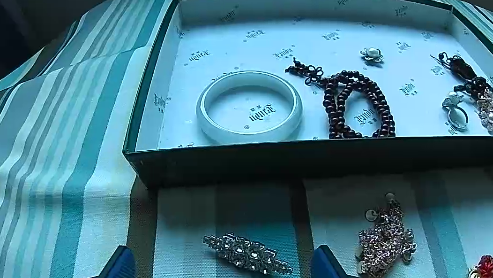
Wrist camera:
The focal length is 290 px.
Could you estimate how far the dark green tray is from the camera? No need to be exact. Roughly 142 mm from the viewpoint.
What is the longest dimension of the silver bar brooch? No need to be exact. Maybe 46 mm.
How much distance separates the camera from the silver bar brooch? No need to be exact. Approximately 132 mm.
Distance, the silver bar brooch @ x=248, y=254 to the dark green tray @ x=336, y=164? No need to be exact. ~65 mm
